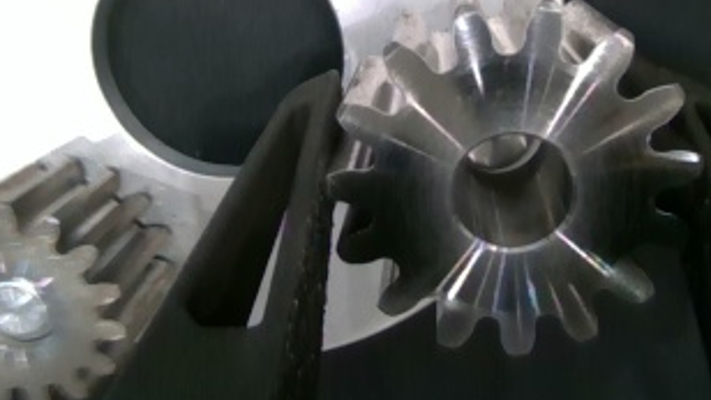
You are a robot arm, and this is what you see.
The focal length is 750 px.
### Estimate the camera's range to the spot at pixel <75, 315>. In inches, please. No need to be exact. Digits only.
6

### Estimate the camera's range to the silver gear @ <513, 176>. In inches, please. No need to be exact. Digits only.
4

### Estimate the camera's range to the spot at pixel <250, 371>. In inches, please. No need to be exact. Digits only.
3

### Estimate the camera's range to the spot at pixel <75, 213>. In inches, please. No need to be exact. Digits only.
6

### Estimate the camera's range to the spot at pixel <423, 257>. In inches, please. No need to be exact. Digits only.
4

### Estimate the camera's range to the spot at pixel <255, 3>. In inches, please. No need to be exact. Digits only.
6

